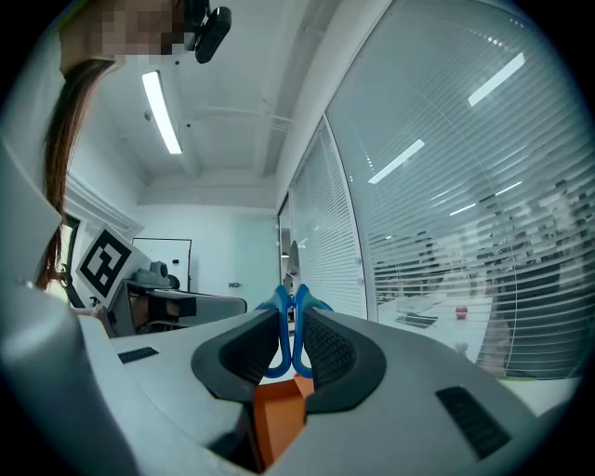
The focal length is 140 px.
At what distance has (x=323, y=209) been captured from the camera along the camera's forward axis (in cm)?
101.0

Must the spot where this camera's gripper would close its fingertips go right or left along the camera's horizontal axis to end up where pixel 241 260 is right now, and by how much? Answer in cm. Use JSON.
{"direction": "left", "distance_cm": 93.1}

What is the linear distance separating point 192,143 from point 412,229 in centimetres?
318.6

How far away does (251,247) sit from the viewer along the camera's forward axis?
2.38 meters

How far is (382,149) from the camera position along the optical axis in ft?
1.63

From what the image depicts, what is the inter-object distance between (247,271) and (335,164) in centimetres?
205.4

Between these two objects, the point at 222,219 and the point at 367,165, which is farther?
the point at 222,219

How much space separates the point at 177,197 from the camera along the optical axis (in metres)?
2.24

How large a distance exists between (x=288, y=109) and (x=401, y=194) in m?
2.29

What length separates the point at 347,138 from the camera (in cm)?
72.5

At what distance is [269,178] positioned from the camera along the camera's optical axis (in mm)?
2905

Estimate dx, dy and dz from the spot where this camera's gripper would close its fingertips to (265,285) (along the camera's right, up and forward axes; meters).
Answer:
(-0.520, -0.755, 2.160)

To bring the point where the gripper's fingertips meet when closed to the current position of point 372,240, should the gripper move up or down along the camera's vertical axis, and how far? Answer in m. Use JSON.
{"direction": "up", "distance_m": 0.042}

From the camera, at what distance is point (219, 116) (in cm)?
160.9

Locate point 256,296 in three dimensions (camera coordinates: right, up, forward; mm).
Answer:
(-671, -963, 2180)

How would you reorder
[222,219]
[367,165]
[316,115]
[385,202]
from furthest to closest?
[222,219] → [316,115] → [367,165] → [385,202]

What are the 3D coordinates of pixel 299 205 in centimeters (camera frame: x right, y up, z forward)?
(3.3, 35.3, 153.1)

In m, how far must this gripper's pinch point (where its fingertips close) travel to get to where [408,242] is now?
0.50

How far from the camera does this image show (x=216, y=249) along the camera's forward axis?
86.88 inches

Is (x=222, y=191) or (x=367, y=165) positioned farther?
(x=222, y=191)

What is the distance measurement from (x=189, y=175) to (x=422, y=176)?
11.339 feet

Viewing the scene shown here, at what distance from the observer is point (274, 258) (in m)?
2.44

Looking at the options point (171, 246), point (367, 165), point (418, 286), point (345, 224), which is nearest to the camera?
point (418, 286)

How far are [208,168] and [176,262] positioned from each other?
2030 mm

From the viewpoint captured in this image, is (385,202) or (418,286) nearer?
(418,286)

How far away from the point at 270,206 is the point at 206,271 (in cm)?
164.5

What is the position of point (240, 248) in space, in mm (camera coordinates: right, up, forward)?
(-972, -188, 2322)
